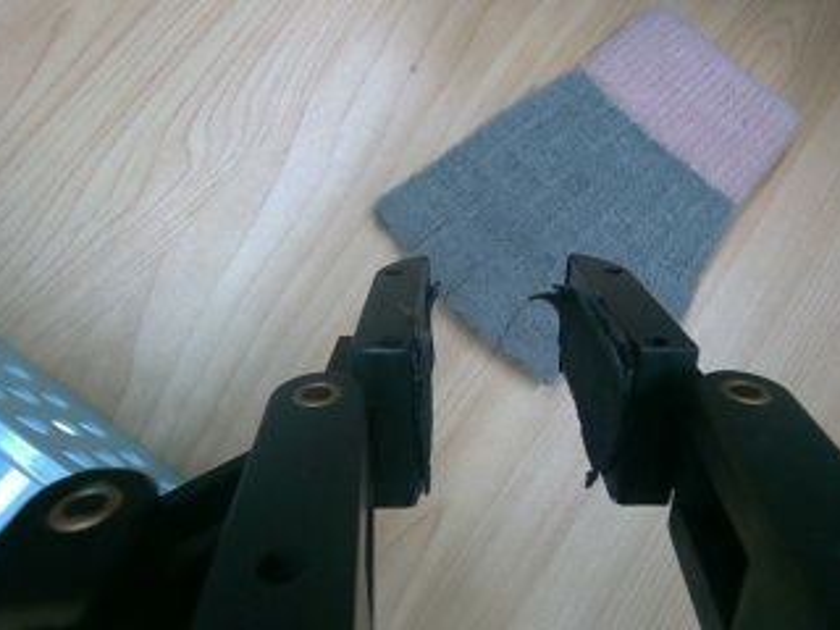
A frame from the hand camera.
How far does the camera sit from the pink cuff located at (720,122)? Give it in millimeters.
243 mm.

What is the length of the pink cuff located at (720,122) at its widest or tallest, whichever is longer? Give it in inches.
It's 3.4 in long.

